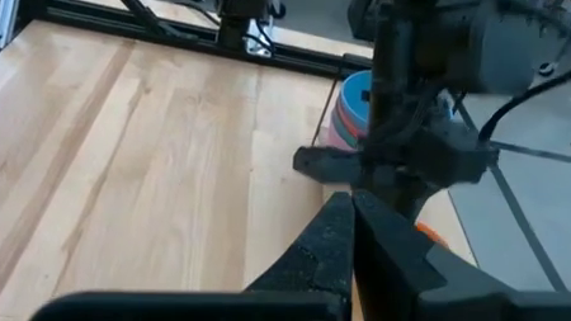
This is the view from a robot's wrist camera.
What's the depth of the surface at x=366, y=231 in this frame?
0.083 meters.
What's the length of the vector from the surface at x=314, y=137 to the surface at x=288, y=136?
0.043 meters.
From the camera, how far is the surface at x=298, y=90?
0.796 meters.
